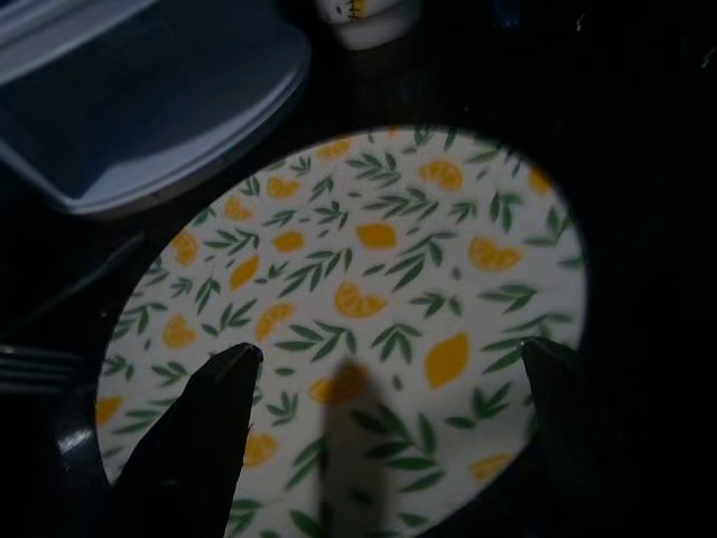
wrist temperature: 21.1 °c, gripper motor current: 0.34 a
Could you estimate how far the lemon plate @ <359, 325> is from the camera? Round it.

7 inches from the camera.

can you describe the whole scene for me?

it's a dark scene with a round white plate covered in yellow-orange lemons and green leaves, sitting on a black surface. a pale bluish container is at the upper left, and part of a small white item with a yellow design shows at the top edge. two dark gripper fingers poke in over the plate, and there's a shadow between them.

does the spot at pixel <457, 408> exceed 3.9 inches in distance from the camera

yes

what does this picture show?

a dim close-up of a white, round plate with a lemon and green leaf pattern on a dark surface, with dark gripper fingers reaching over it.

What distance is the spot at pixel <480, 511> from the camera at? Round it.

It's roughly 5 inches from the lens.

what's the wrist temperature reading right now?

21.1 °c

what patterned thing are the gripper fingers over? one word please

plate

